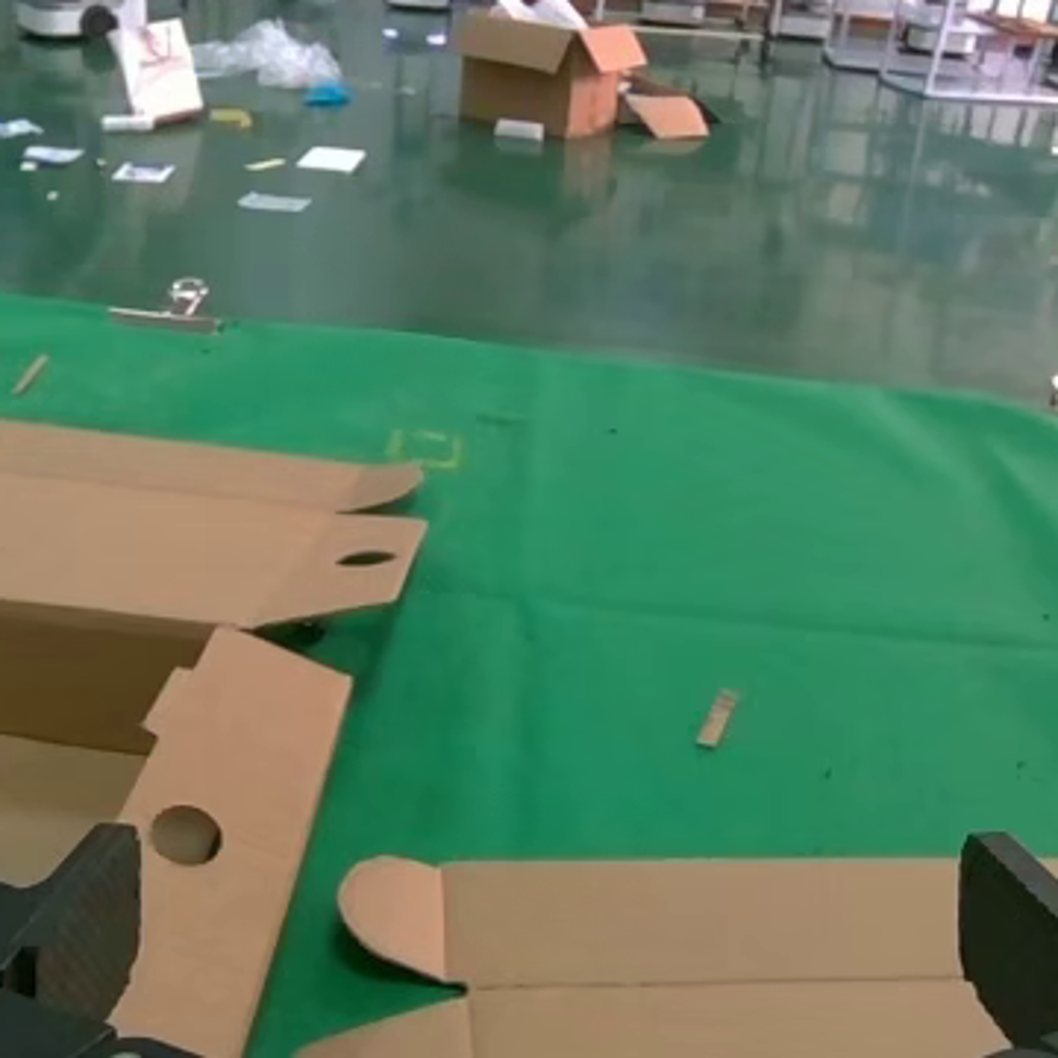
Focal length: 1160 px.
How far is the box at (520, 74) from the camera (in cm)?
406.7
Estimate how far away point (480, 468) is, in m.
0.606
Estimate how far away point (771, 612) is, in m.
0.507
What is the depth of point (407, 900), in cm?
34.8
